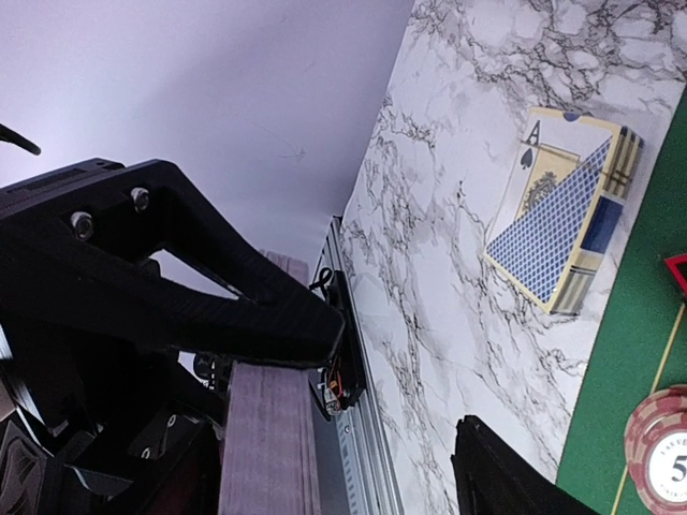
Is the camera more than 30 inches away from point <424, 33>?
no
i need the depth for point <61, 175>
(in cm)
8.7 centimeters
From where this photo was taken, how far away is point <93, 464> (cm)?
9.3 centimeters
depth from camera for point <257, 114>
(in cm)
49.8 centimeters
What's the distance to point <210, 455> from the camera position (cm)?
8.5 centimeters
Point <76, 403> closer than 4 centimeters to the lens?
no
